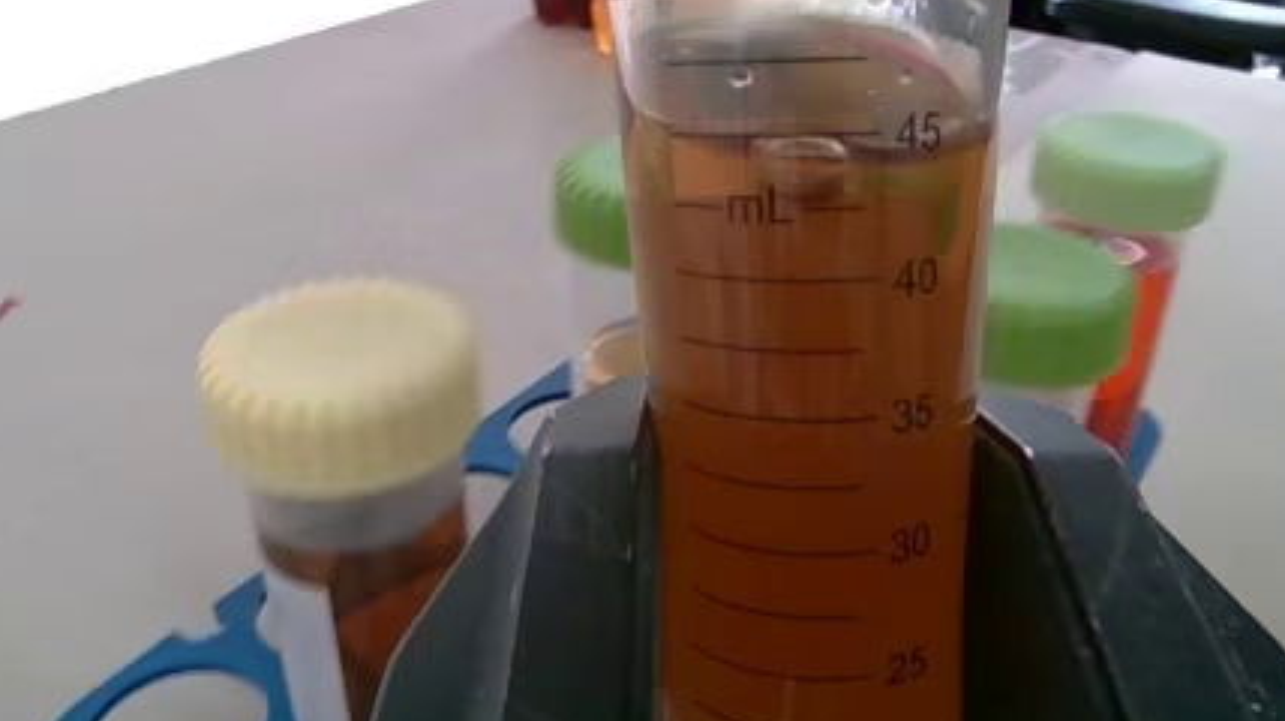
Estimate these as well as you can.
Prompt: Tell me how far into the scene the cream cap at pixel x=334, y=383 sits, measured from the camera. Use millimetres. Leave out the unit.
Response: 145

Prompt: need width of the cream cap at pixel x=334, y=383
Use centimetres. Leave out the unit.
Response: 3.5

